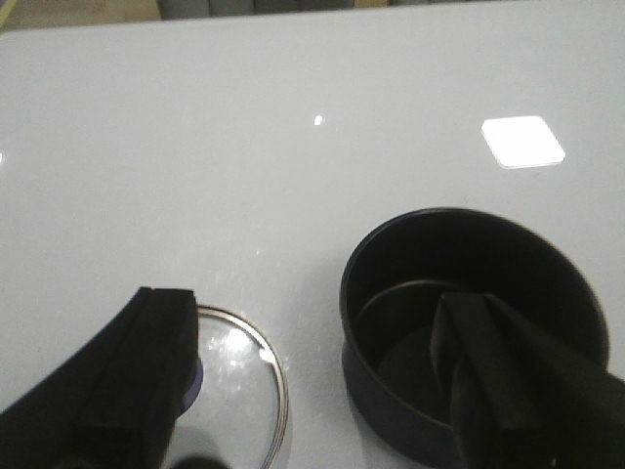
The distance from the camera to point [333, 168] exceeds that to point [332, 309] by 4.8 inches.
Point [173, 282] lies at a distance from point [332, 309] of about 5.7 inches.
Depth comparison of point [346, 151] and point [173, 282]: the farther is point [346, 151].
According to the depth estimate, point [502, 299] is 15.7 inches from the camera.
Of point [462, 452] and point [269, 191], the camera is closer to point [462, 452].
